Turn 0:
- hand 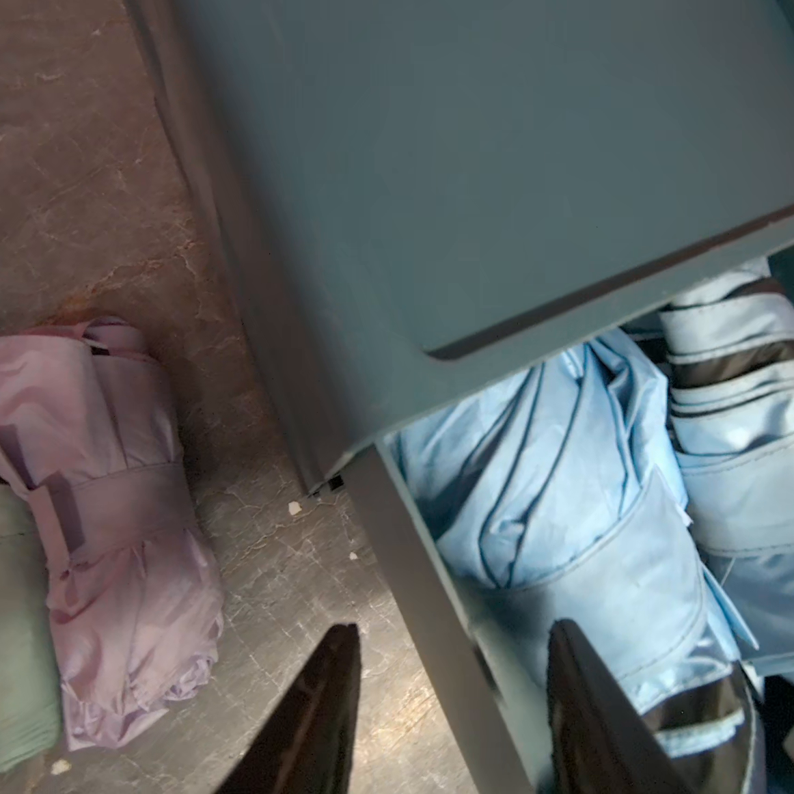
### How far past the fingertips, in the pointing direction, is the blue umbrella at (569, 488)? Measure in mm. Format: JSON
{"estimate_mm": 13}

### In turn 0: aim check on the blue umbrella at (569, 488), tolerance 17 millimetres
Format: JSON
{"estimate": false}

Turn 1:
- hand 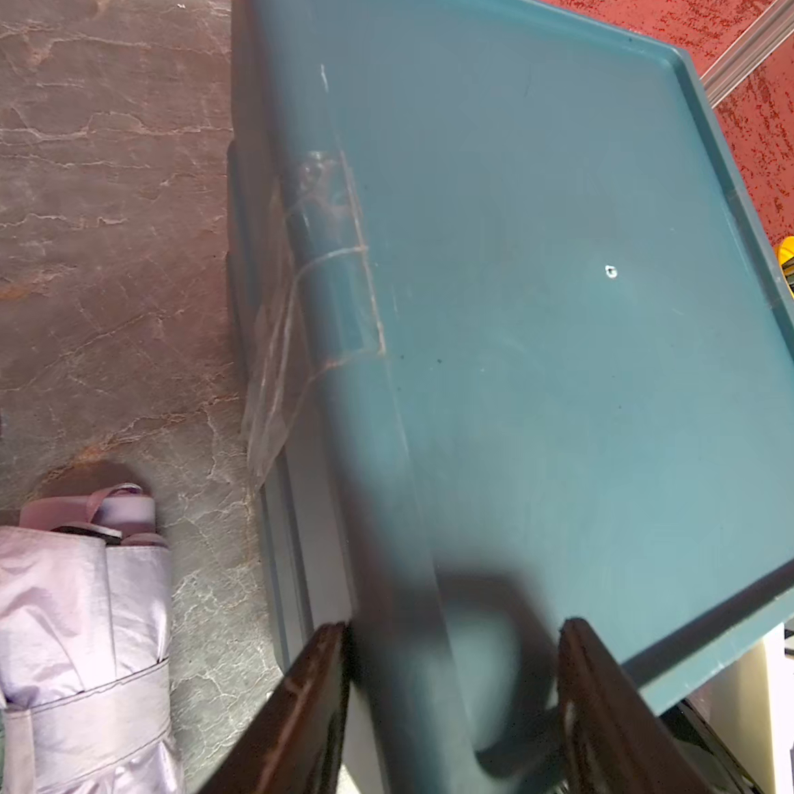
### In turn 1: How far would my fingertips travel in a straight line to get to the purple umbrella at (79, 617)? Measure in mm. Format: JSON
{"estimate_mm": 180}

